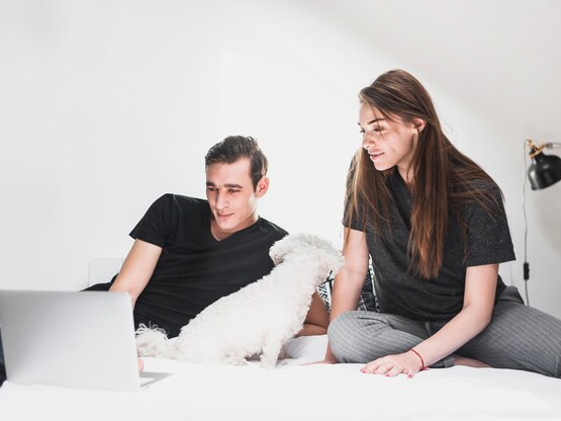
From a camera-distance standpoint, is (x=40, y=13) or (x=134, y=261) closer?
(x=134, y=261)

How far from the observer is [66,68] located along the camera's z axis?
259 cm

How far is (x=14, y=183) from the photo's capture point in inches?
99.6

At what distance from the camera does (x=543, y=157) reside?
2.63 meters

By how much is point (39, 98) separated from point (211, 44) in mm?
726

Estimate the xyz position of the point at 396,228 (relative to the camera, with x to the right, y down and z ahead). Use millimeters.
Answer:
(314, 48, 1749)

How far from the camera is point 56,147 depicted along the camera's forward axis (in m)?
2.57

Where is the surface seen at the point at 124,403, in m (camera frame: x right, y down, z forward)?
(-0.25, 0.31, 1.04)

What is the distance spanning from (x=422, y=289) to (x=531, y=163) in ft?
4.39

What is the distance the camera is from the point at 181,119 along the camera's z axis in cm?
265

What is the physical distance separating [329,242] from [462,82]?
1.43 m

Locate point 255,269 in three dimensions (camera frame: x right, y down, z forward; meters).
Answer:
(-0.07, 0.17, 1.87)

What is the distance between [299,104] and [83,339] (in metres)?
1.75

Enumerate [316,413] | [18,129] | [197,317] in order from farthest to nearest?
[18,129]
[197,317]
[316,413]

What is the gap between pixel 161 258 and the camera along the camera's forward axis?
1937 millimetres

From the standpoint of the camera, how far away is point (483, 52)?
9.15 ft

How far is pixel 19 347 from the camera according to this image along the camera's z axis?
3.89ft

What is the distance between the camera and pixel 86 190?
2.59 m

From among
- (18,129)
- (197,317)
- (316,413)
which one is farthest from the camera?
(18,129)

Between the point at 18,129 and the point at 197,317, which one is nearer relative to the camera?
the point at 197,317

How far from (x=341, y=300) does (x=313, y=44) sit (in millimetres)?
1328

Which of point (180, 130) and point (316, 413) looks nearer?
point (316, 413)

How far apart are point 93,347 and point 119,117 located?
1629 millimetres
